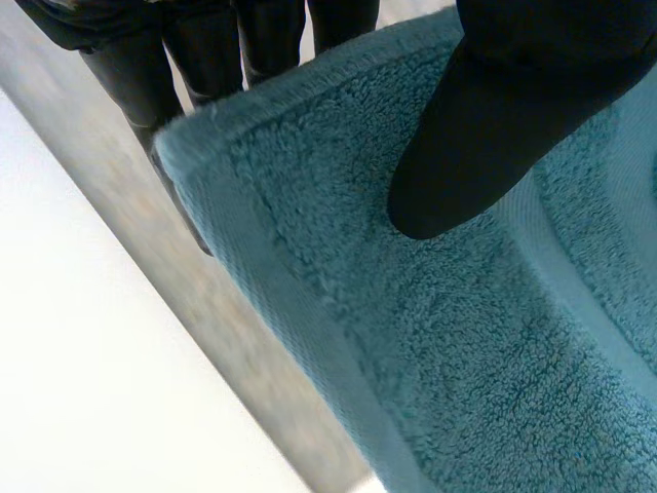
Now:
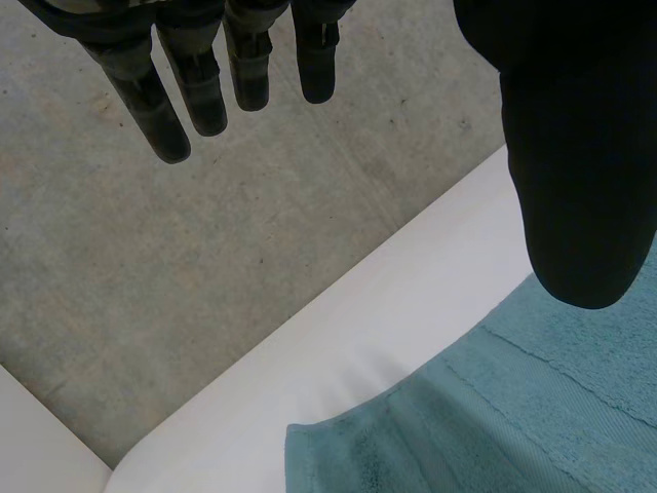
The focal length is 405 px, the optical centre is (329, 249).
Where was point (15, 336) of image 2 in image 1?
[265, 400]
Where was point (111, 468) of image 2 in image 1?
out of view
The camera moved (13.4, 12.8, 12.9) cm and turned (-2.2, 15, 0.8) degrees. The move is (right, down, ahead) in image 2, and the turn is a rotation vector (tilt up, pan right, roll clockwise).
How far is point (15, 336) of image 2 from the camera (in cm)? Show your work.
In image 1: (265, 400)
Lens distortion: small
Corrected for the turn = (265, 400) rotated by (2.2, -15, -0.8) degrees = (153, 395)
Shift in x = 153 - 15 = 138 px
Pixels from centre = 153 - 329 = -176 px
Depth = (focal length * move right - pixels from centre * move ahead) / shift = (405 * 13.4 - (-176) * 12.9) / 138 = (5427 - (-2270.4)) / 138 = 7697.4 / 138 = 55.8 cm
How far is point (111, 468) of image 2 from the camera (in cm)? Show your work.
In image 1: out of view, so can't triangulate
Depth by eye ≈ 58.3 cm
